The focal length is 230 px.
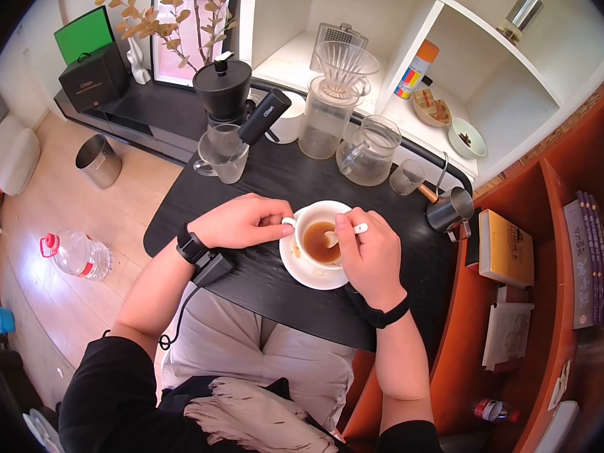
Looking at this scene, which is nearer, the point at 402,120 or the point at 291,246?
the point at 291,246

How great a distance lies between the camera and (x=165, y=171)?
3.533ft

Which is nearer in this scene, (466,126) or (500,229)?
(500,229)

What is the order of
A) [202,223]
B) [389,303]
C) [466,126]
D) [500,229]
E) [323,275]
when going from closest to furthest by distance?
[389,303] < [202,223] < [323,275] < [500,229] < [466,126]

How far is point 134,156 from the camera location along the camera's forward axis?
3.613 ft

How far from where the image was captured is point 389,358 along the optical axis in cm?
29.4

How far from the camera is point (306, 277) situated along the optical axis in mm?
363

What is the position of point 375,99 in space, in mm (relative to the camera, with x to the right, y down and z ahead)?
(189, -333, 521)

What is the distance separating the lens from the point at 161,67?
0.939 meters

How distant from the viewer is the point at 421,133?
51.3 centimetres

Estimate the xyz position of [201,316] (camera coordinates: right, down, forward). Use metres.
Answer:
(-0.221, 0.195, 0.443)

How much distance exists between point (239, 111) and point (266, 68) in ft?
0.925

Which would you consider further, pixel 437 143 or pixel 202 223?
pixel 437 143

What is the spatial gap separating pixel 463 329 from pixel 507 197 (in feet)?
1.249

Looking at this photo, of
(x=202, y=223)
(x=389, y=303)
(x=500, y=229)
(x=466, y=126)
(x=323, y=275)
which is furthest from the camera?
(x=466, y=126)

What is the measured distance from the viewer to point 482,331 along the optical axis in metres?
0.446

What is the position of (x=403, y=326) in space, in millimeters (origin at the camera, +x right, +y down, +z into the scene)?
(143, 143, 286)

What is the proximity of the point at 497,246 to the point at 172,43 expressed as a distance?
1.125 metres

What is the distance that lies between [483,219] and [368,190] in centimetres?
35.1

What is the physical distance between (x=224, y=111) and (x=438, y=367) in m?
0.696

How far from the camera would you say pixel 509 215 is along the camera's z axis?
1.536 feet

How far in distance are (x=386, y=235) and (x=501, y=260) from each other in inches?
16.92

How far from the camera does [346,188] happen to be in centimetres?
45.5
